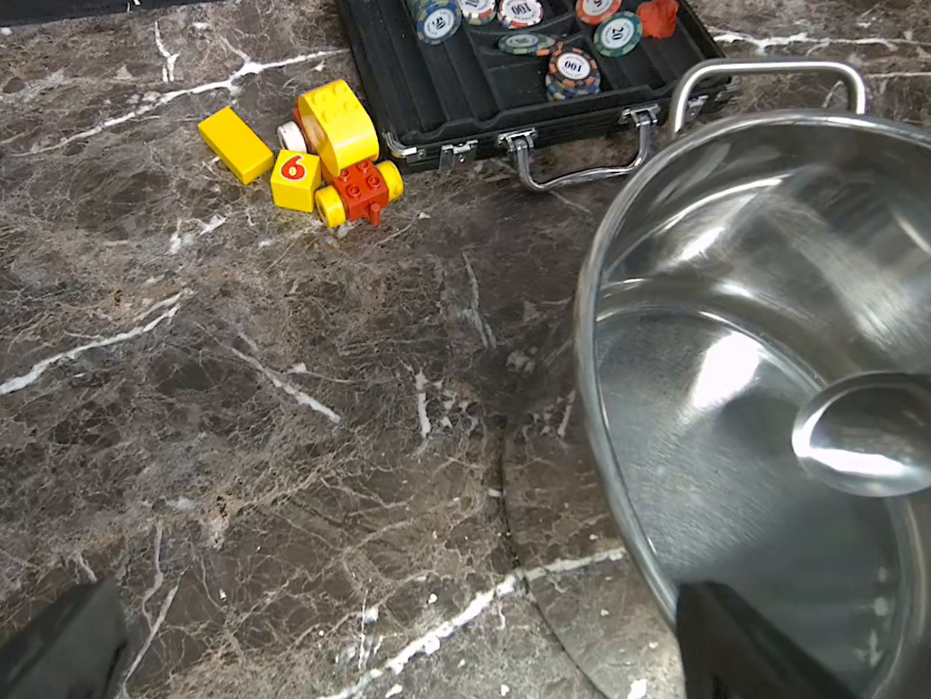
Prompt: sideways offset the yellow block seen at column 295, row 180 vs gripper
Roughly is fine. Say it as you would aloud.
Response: Left three inches

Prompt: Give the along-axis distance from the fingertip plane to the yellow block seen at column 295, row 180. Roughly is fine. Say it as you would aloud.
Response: Thirteen inches

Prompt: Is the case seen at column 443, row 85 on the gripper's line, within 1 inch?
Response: No

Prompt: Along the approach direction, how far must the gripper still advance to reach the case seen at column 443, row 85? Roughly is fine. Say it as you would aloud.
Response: Seventeen inches

